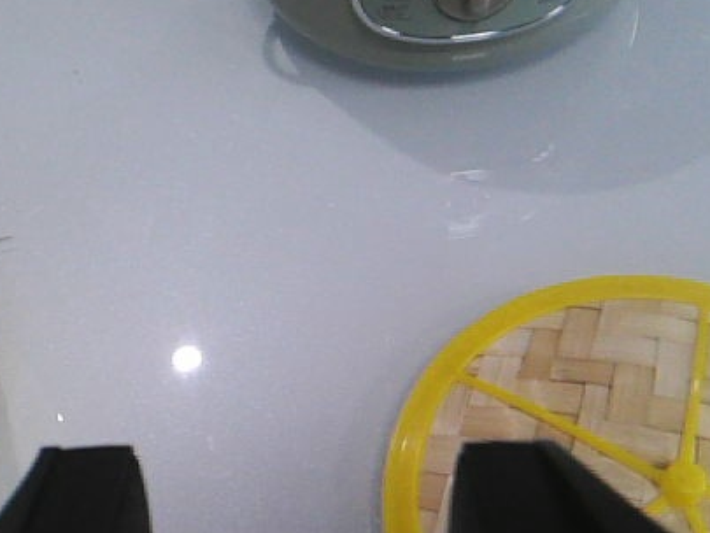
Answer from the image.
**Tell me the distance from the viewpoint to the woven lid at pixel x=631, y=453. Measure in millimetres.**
347

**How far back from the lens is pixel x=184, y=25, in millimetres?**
569

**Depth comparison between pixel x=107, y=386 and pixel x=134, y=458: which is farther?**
pixel x=107, y=386

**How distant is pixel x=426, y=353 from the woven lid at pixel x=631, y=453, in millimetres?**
107

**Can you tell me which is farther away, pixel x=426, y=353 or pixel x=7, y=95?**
pixel x=7, y=95

